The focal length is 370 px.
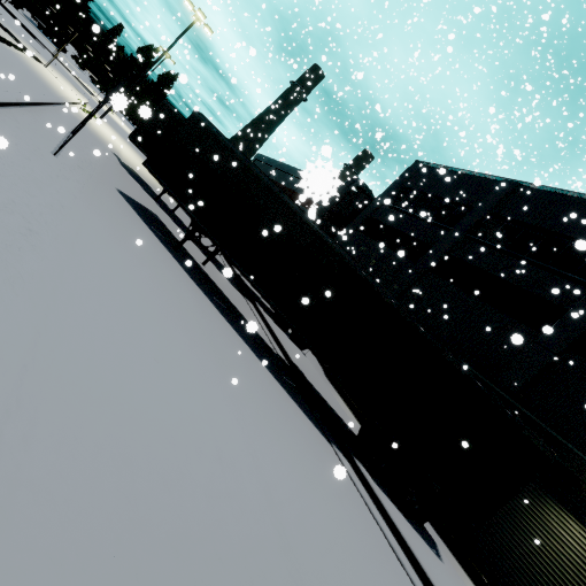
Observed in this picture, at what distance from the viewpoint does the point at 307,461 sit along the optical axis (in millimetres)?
7945

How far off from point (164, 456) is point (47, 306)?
2.42 meters

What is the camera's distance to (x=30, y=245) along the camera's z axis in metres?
5.25

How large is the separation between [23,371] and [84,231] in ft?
16.2

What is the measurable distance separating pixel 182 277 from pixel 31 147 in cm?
494

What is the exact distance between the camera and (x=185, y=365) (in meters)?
6.62

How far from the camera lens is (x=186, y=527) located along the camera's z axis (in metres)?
3.74

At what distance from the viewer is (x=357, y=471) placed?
9905 millimetres

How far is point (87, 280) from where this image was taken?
19.8 feet

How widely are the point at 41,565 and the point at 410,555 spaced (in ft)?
26.4

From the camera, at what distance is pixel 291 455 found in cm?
745

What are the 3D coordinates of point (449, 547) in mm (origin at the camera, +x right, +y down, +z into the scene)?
(5401, 8798, 13026)

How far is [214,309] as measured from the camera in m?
11.5

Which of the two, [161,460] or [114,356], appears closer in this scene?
[161,460]

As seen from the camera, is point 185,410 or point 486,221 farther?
point 486,221

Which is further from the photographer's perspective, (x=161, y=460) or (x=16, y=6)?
(x=16, y=6)

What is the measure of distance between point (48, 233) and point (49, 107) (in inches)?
478

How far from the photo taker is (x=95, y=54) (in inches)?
2601

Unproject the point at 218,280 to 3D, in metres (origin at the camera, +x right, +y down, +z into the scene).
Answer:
(-3.26, -0.53, 15.98)

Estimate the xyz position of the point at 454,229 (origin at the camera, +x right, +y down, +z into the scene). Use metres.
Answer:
(9.36, -3.72, 21.64)

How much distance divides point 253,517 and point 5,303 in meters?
3.94

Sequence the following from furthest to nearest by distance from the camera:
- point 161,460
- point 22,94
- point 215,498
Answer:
1. point 22,94
2. point 215,498
3. point 161,460

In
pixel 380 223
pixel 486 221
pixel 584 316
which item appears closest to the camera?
pixel 584 316
